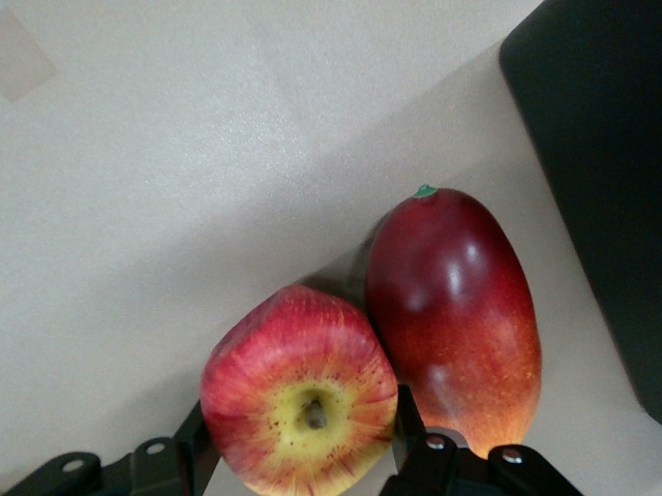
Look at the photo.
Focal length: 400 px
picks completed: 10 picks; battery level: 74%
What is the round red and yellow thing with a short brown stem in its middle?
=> Apple
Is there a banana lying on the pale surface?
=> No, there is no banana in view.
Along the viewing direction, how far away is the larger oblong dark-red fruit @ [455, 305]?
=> Approximately 137 mm
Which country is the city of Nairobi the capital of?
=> Kenya
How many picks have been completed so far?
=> 10 picks have been completed.
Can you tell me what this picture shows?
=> A red and yellow apple and an oblong dark-red fruit with a green tip sit side by side on a pale surface, with black gripper fingers at the bottom edge and a dark panel on the right.
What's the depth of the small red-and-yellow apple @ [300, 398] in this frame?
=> Approximately 129 mm
